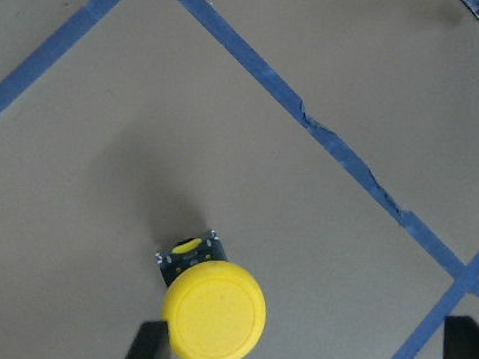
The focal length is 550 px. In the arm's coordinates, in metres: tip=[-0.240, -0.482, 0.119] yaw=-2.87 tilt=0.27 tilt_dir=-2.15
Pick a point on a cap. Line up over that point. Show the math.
Cap: pixel (215, 308)
Spot straight below the gripper: (270, 306)
Error right in the image ≈ -0.021 m
Error up in the image ≈ 0.001 m
Image right, in the arm's axes = (cos(yaw), sin(yaw)) = (cos(-2.87), sin(-2.87)) = (-0.963, -0.268)
Image up, in the arm's axes = (-sin(yaw), cos(yaw)) = (0.268, -0.963)
Move = error right * image right + error up * image up = -0.021 * (-0.963, -0.268) + 0.001 * (0.268, -0.963) = (0.020, 0.005) m
New position = tip + move = (-0.240, -0.482) + (0.020, 0.005) = (-0.220, -0.477) m
Distance to move = sqrt(0.020^2 + 0.005^2) = 0.021 m
Lined up already (within 0.02 m)? 0.021 >= 0.02, so no
